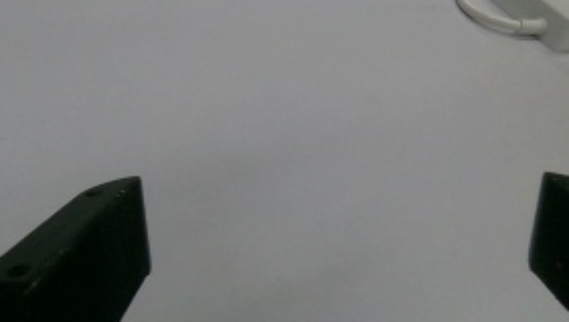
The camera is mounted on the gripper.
Which has the lower depth value, the surface at (98, 298) or the surface at (286, 73)?
The surface at (98, 298).
If you stretched a string from the surface at (357, 106) straight to the surface at (120, 248), how long would it be? Use mm.
178 mm.
What's the camera depth reading for the surface at (357, 106)? Use mm.
241 mm.
Please report the distance between the lens and the surface at (539, 29). Use mm.
316 mm.
I'd like the distance from the camera to the surface at (187, 9). Use mm.
284 mm.
Looking from the camera, how much further away is the surface at (426, 246) than the surface at (120, 248)? Use mm.
98 mm.
